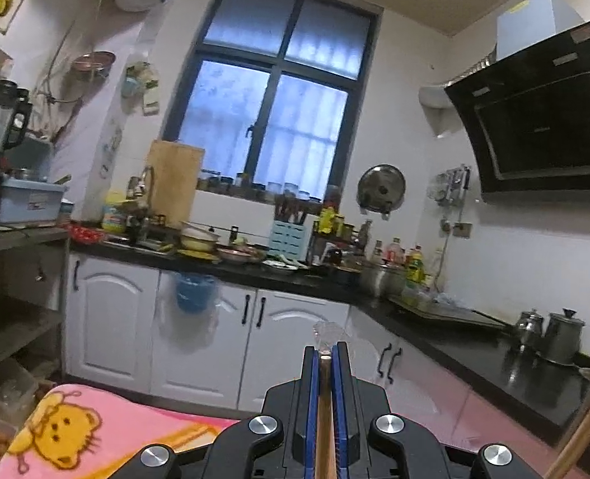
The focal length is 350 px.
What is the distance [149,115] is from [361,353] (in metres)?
1.69

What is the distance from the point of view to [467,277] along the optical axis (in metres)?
1.52

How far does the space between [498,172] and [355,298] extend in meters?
0.84

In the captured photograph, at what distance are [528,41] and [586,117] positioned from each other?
1.272 feet

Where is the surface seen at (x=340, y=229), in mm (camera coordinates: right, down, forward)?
(250, -59, 1914)

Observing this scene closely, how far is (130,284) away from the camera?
129.1 centimetres

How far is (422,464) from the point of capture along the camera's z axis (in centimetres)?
5.6

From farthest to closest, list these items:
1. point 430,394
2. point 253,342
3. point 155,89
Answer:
1. point 155,89
2. point 253,342
3. point 430,394

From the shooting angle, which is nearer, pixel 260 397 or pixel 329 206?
pixel 260 397

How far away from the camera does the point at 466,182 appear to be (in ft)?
5.55

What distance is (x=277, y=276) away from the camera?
1.46 m

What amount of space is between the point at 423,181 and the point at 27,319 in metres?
2.23

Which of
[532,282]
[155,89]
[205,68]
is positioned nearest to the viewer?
[532,282]

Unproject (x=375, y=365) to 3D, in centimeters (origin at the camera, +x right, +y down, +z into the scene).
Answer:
(28.1, 43.9, 113.4)

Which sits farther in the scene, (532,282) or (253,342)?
(253,342)

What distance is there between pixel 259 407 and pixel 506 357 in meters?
1.09

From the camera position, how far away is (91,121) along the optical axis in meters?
1.45

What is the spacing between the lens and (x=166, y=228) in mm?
1737

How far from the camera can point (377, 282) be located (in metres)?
1.50

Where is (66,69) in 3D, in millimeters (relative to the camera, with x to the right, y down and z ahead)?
(-1129, -867, 1275)

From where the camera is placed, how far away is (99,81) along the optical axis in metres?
1.44

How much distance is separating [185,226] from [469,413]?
1.54 metres

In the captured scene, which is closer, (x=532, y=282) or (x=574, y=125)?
(x=574, y=125)
